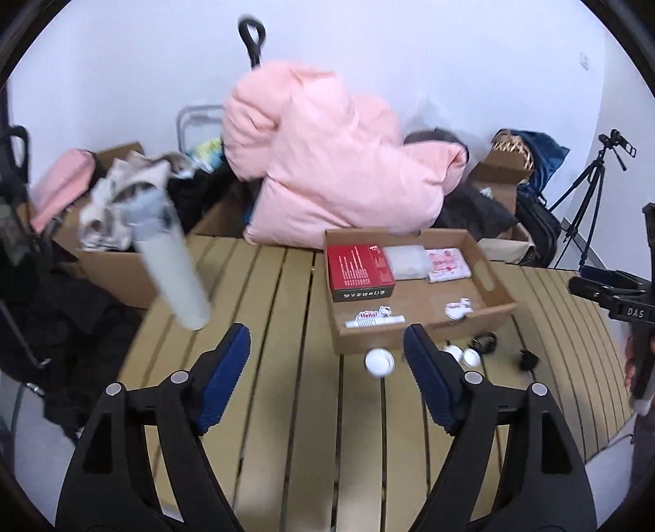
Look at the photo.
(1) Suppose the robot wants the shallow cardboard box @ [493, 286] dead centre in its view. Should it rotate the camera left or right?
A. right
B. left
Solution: A
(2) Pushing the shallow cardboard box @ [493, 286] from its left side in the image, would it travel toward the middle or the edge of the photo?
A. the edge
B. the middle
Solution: A
